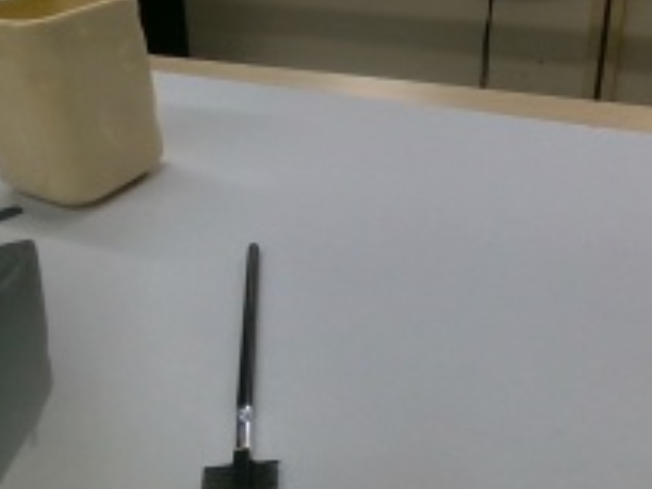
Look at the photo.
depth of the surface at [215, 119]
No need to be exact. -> 50 centimeters
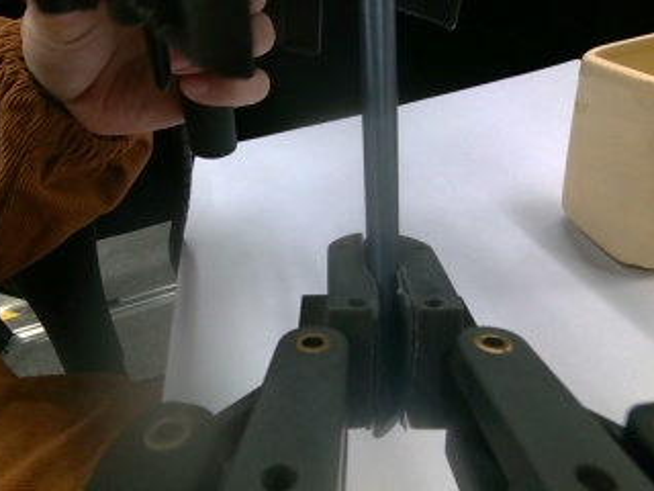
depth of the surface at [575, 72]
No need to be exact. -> 52 centimeters
